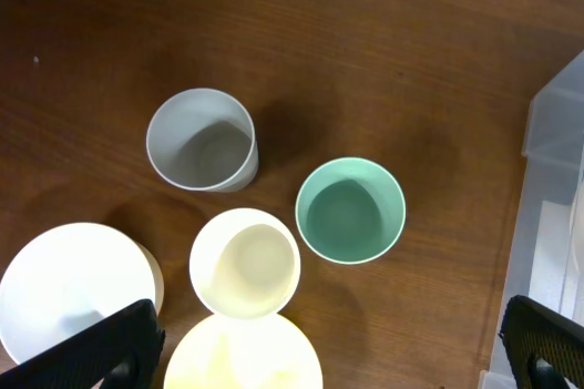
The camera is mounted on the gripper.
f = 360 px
**Question:** Quick one: left or right to line the gripper up with the green cup at (x=350, y=204)?
**Answer:** right

**Question:** Can you tell me which way the gripper should slide sideways to avoid the white bowl at (x=82, y=272)?
**Answer:** right

**Question:** in the photo, does the green cup at (x=350, y=204) have to go down or up to get to the white bowl at (x=82, y=272)?
**Answer:** down

